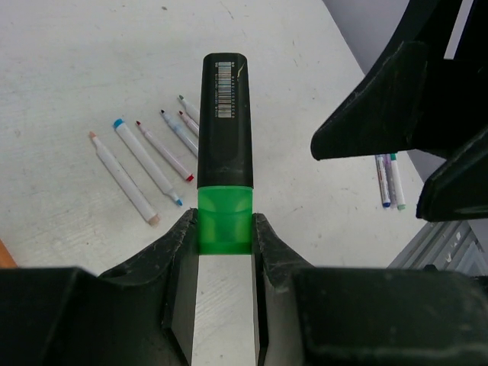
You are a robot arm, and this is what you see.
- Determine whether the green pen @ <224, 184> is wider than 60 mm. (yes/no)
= No.
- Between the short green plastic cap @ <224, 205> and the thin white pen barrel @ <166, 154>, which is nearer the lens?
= short green plastic cap
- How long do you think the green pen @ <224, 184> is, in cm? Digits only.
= 10.3
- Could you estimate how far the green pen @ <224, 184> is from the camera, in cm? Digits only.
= 14.1
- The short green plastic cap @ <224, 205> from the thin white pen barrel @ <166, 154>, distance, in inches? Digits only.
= 8.4
